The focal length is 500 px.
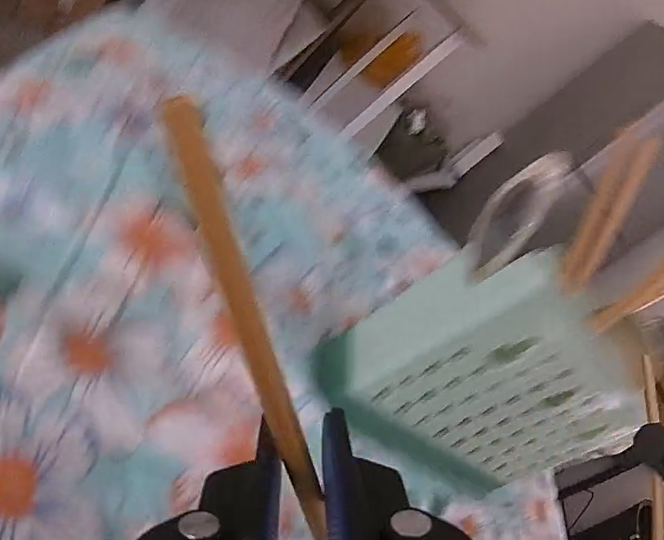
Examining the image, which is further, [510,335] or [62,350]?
[510,335]

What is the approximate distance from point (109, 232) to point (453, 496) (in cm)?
25.6

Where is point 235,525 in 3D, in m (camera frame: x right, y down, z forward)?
(-0.016, 0.043, 0.076)

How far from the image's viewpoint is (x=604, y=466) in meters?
1.561

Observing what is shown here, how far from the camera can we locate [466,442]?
28.1cm

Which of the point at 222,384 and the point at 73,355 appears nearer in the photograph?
the point at 73,355

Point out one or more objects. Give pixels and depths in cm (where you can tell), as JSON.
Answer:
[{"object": "mint-green perforated utensil holder", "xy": [489, 363], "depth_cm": 22.9}, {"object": "thin wooden stick", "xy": [227, 264]}]

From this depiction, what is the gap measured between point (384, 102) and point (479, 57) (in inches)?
49.44

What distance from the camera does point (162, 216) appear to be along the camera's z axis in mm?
225

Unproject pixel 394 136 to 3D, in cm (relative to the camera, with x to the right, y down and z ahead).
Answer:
(25.8, -54.3, 198.3)

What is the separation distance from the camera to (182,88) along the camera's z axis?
322mm

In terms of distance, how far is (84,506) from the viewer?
127 mm

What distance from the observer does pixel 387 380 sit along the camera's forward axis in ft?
0.796

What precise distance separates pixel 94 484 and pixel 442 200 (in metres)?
2.312

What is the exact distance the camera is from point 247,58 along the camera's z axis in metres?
1.436

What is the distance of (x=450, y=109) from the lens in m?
2.191

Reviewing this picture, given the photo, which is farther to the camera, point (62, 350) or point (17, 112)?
point (17, 112)

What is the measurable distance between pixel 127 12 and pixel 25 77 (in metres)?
0.177
